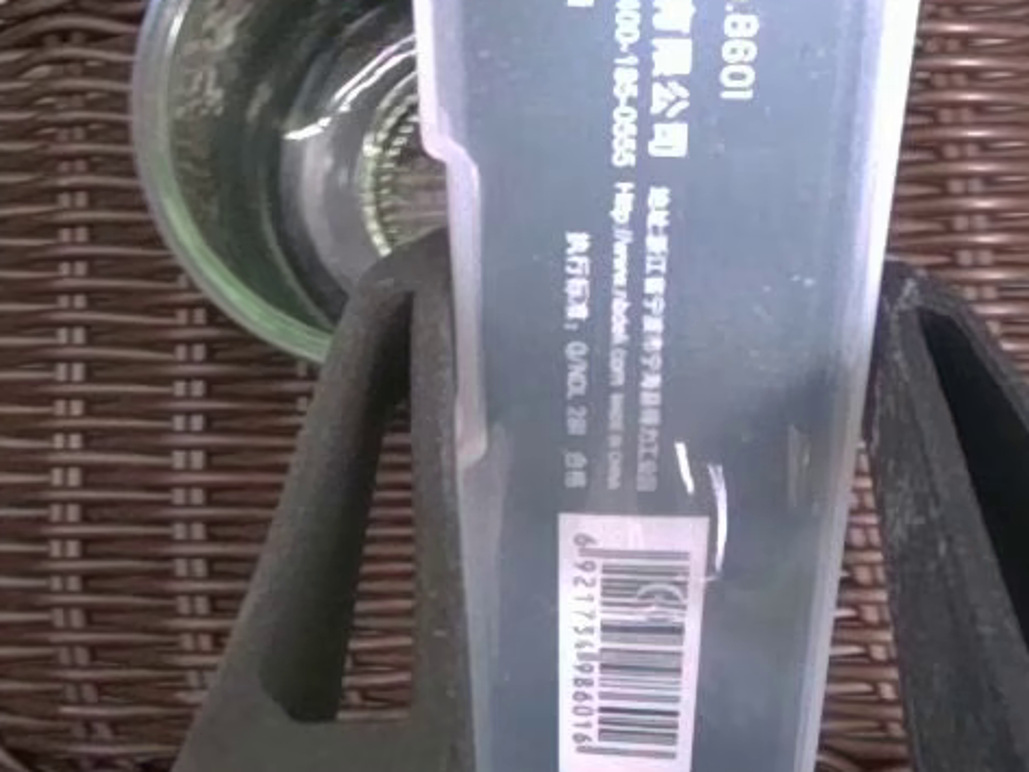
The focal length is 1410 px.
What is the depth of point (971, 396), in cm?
13.6
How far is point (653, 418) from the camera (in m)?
0.147
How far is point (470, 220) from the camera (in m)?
0.139
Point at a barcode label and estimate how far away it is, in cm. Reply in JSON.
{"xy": [631, 557], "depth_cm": 15.5}
